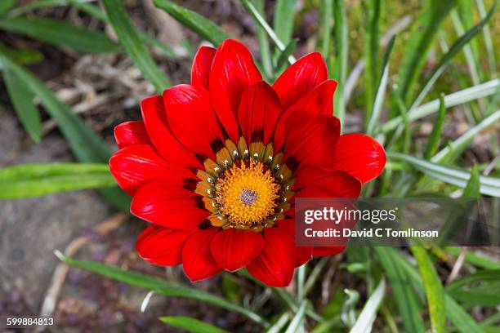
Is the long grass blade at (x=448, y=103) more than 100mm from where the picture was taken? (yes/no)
Yes.
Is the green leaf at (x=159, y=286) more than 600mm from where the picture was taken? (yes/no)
No.
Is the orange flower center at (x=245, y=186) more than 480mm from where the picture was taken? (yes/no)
No.
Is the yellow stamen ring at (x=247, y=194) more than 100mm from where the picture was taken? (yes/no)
Yes.
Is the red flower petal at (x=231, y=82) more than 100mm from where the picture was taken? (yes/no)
Yes.
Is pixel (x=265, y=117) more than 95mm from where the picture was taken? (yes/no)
Yes.
